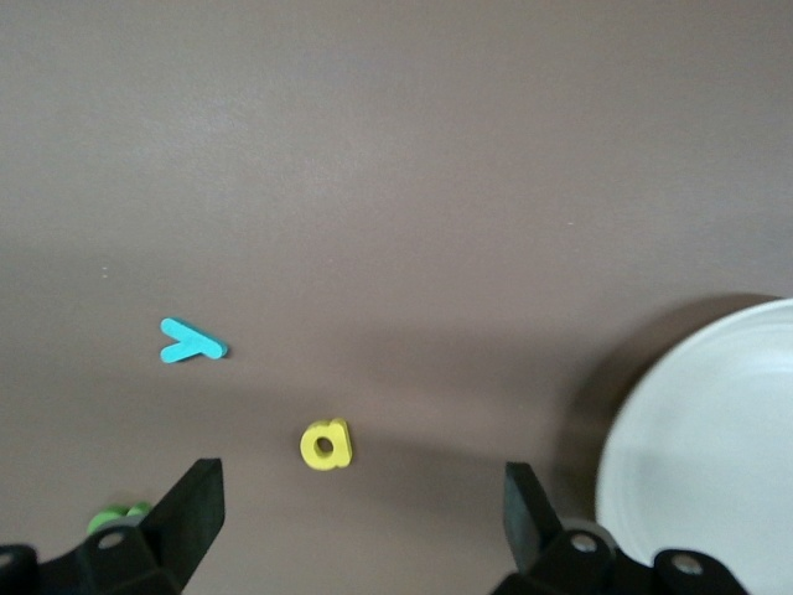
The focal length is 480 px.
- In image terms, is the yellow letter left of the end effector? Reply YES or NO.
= YES.
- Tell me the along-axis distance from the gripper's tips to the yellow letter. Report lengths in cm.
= 8.6
